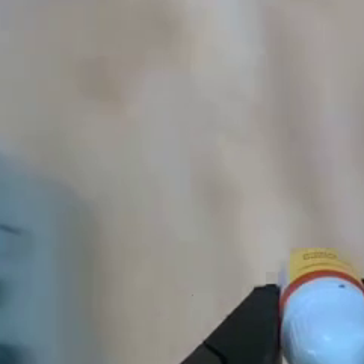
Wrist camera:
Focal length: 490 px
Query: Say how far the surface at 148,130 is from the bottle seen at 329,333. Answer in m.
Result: approximately 0.243 m
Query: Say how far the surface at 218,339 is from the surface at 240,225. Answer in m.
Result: approximately 0.202 m
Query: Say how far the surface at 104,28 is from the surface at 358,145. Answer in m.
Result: approximately 0.177 m
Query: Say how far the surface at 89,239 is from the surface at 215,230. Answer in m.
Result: approximately 0.075 m
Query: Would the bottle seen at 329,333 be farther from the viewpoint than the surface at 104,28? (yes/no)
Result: no
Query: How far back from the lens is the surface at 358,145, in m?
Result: approximately 0.266 m
